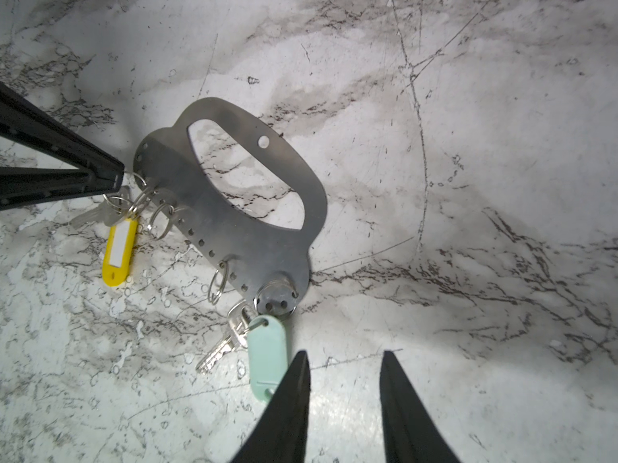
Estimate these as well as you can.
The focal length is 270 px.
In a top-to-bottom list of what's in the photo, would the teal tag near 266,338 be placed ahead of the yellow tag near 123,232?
no
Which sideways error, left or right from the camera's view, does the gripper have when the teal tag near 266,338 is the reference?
right
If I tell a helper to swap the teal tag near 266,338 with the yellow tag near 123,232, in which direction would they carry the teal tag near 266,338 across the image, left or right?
left
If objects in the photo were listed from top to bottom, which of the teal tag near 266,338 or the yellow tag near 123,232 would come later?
the teal tag
